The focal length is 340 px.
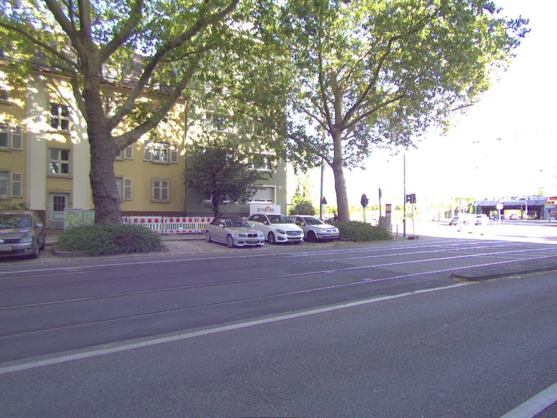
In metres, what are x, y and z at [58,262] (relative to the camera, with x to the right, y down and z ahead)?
(-6.26, 1.46, 9.58)

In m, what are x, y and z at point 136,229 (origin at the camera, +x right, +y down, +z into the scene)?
(-5.73, 0.77, 13.65)

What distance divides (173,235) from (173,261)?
31.6 feet

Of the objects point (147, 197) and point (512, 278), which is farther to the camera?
point (147, 197)

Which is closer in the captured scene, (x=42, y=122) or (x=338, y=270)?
(x=338, y=270)

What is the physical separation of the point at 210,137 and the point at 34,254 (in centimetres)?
1889

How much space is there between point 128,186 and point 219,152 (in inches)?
290

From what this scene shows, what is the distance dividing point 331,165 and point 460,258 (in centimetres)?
1290

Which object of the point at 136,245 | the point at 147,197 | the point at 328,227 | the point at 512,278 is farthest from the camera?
the point at 147,197

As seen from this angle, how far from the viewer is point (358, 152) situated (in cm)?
2614

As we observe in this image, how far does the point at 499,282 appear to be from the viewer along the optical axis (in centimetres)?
730

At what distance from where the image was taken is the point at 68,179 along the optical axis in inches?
910

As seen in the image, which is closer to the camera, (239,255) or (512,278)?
(512,278)

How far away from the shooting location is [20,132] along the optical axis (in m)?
21.7

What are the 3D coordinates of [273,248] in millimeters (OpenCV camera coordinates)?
(-236, 1633, 14826)

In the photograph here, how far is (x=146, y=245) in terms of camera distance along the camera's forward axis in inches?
525

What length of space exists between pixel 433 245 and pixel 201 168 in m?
16.1

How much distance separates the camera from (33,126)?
21981mm

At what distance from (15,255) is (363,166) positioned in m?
21.8

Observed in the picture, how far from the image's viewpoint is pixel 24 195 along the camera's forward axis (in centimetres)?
2186

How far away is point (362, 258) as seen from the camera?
10499mm

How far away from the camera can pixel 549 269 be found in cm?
907

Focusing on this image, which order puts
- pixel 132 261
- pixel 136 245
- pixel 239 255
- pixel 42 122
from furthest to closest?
pixel 42 122
pixel 136 245
pixel 239 255
pixel 132 261
